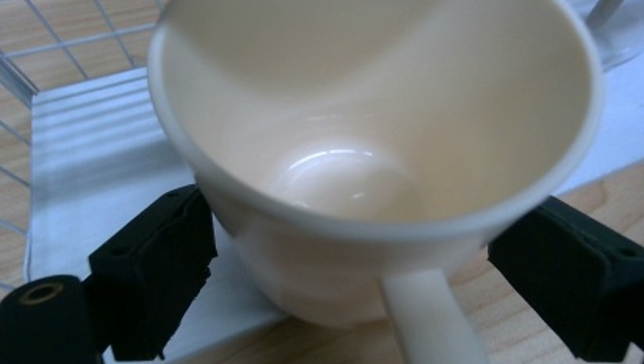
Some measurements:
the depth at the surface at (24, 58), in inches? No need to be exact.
About 8in.

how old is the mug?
Can't tell the mug's age from a photo.

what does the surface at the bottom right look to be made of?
It looks like light wood or a wood-grain laminate.

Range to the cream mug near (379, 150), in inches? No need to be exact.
About 6in.

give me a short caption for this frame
A cream mug sits between two black gripper fingers, with a wire rack behind it.

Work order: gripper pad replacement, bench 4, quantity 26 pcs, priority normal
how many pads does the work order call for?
26 pcs

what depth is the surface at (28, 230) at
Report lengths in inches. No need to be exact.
About 5in.

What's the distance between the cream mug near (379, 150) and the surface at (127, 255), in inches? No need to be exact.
About 4in.

